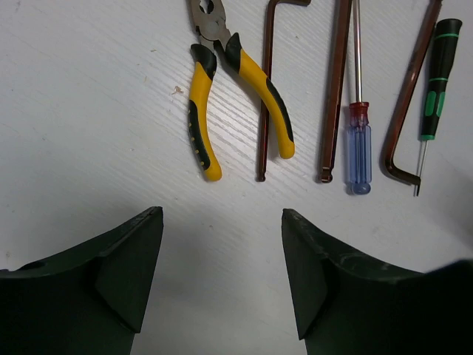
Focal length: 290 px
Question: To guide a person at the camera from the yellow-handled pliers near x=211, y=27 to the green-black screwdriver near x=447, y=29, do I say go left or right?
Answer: Right

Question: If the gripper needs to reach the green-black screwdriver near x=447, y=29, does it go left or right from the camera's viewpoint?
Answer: Right

